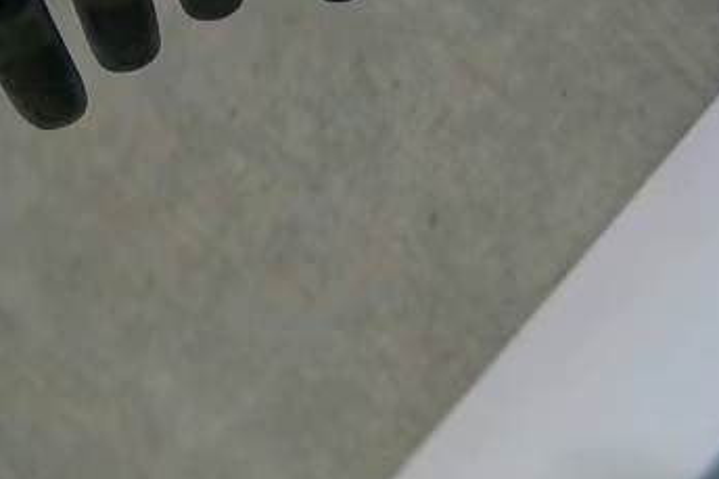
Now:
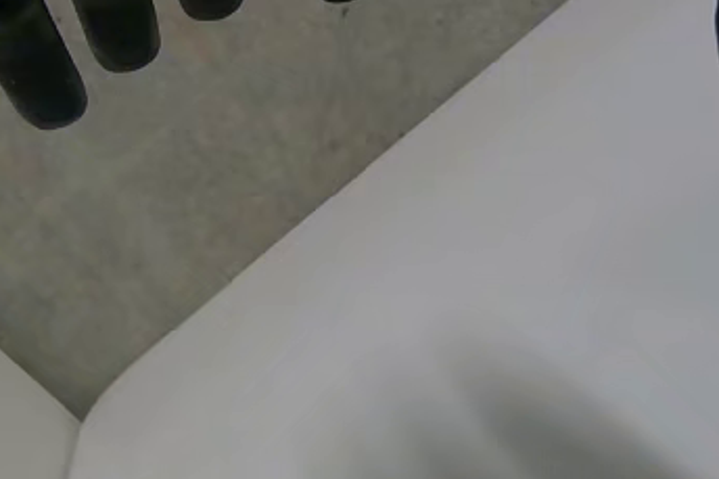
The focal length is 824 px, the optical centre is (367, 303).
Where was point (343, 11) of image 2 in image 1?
[431, 221]
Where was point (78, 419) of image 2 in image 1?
out of view
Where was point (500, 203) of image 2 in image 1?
[651, 410]
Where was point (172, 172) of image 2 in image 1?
[283, 413]
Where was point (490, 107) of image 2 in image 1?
[606, 292]
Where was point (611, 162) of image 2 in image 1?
out of view
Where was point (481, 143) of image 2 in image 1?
[608, 336]
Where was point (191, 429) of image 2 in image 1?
out of view
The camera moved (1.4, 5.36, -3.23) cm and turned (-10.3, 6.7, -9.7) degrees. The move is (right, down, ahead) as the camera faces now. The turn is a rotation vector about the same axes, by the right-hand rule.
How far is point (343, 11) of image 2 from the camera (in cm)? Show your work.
In image 1: (431, 221)
Lens distortion: small
With the camera's turn undone = (431, 221) rotated by (10.3, -6.7, 9.7) degrees = (361, 72)
Shift in y = 72 - 11 = 61 px
Pixels from centre = 72 - 303 = -231 px
Depth = (focal length * move down - pixels from centre * move ahead) / shift = (824 * 5.36 - (-231) * (-3.23)) / 61 = (4416.64 - 746.13) / 61 = 3670.51 / 61 = 60.2 cm
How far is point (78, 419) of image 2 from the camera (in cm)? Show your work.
In image 1: out of view, so can't triangulate
Estimated depth ~ 64.5 cm
